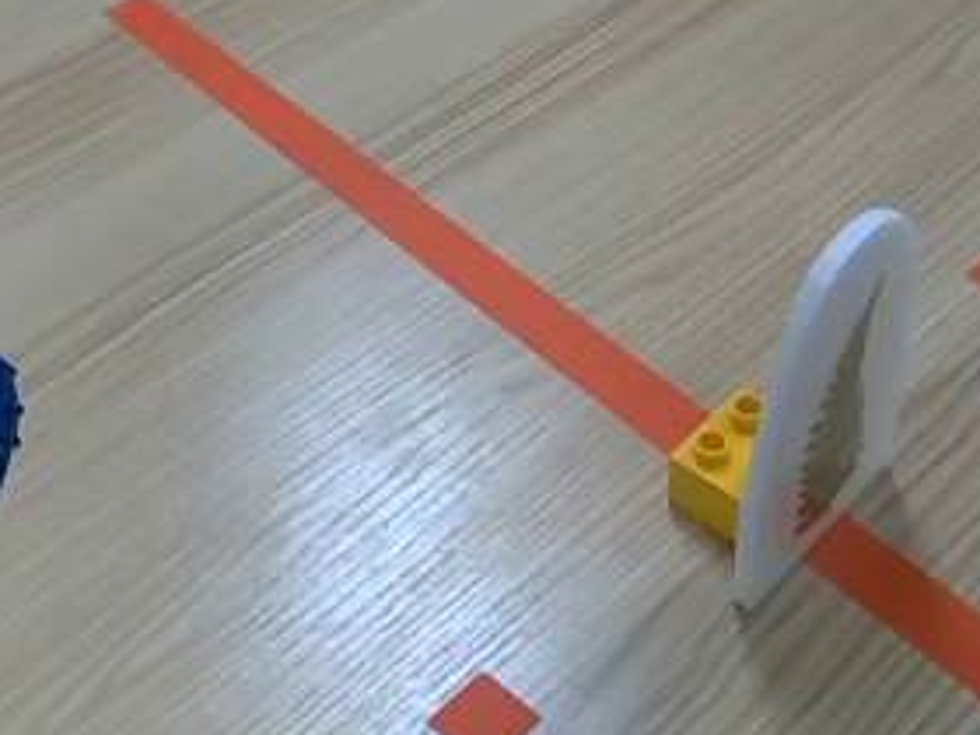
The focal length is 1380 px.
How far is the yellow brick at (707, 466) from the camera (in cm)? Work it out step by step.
Real span ~ 3.0 cm
Opposite edges: (695, 522), (722, 406)
Span in pixels = sqrt((722 - 695)**2 + (522 - 406)**2) = 119 px
Depth = focal length * real span / span in pixels = 1380 * 3.0 / 119 = 34.8 cm
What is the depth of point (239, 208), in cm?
44.1
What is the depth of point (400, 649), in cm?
33.6
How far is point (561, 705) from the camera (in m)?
0.324
